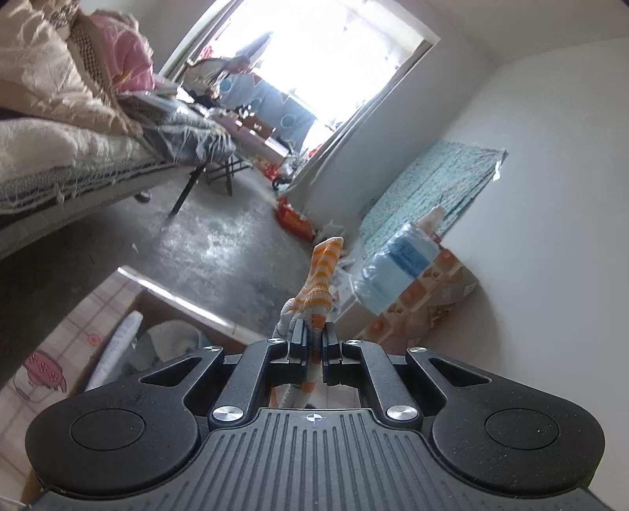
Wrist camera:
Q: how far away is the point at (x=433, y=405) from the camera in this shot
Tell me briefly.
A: In this image, the depth of the point at (x=433, y=405) is roughly 72 mm.
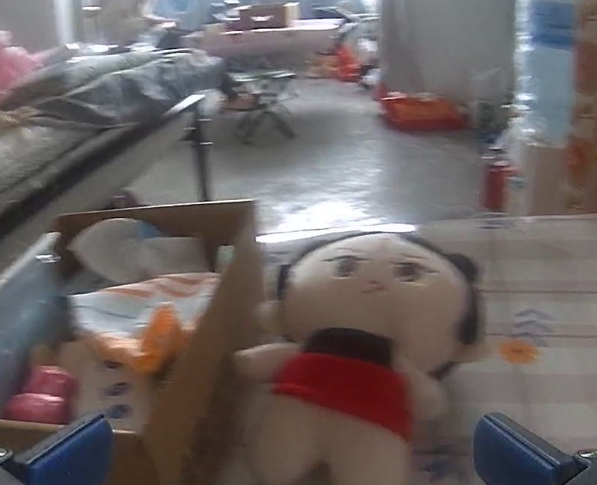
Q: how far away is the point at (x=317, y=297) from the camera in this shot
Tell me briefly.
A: In this image, the depth of the point at (x=317, y=297) is roughly 396 mm.
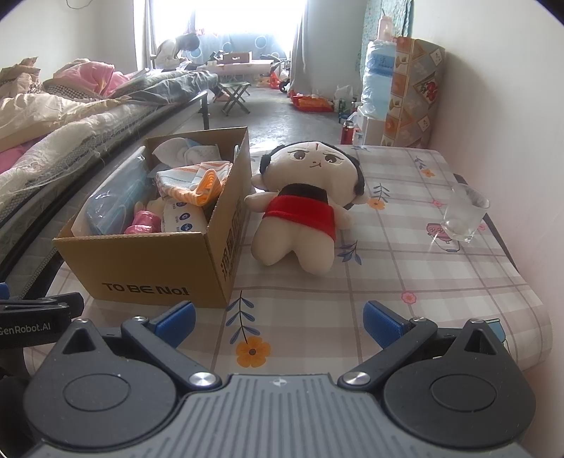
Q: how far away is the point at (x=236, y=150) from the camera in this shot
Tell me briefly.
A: In this image, the depth of the point at (x=236, y=150) is roughly 367 mm.
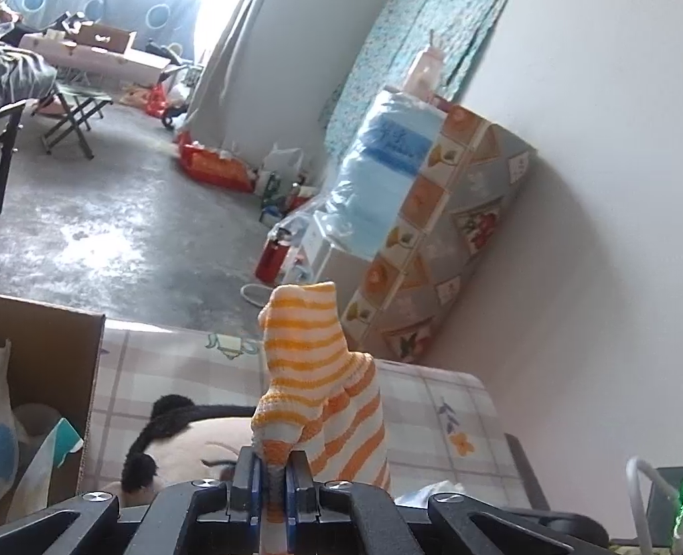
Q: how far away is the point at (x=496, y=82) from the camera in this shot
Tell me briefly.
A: In this image, the depth of the point at (x=496, y=82) is roughly 1252 mm.
